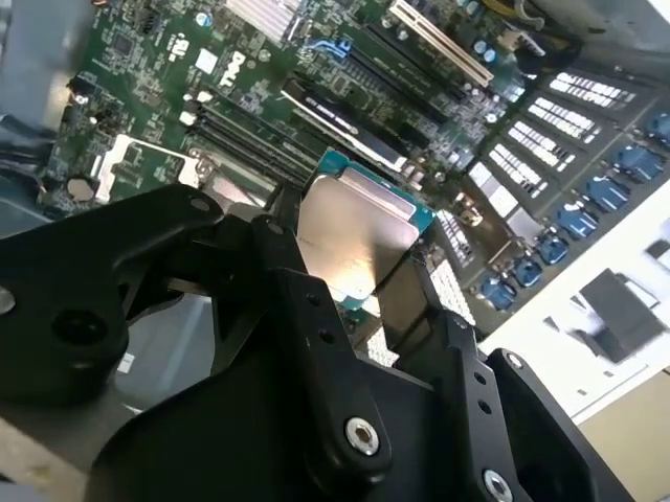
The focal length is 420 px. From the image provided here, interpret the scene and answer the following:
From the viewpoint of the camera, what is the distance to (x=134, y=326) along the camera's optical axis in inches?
12.80

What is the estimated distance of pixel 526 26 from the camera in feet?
0.848

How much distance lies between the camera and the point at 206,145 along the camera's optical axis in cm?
32.7

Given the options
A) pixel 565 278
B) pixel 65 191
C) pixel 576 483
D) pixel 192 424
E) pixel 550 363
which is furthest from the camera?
pixel 550 363

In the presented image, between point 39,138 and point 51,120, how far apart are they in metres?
0.021

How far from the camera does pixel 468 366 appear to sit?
3.71 inches

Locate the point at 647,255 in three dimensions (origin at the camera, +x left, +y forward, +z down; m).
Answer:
(-0.311, 0.406, 0.005)

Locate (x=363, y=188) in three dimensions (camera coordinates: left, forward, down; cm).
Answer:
(-1.0, 13.5, -2.0)

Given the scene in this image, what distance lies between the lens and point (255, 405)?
0.226 feet

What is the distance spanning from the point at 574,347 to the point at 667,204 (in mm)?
347

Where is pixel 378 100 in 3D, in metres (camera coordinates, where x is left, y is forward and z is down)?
(-0.033, 0.310, -0.112)

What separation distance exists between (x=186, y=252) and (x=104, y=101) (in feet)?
0.909

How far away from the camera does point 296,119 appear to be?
0.316 m

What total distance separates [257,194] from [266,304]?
0.887 feet

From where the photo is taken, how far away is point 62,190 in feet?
1.136

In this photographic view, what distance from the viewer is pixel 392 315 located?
14.3 centimetres

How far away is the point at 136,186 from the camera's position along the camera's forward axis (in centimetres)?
34.6

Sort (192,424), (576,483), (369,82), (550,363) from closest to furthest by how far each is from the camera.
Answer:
(192,424) < (576,483) < (369,82) < (550,363)

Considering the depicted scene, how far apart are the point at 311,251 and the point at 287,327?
0.070 meters

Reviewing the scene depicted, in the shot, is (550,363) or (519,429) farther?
(550,363)

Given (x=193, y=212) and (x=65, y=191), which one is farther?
(x=65, y=191)

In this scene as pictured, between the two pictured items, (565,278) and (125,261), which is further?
(565,278)

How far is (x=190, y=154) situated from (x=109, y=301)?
0.284m
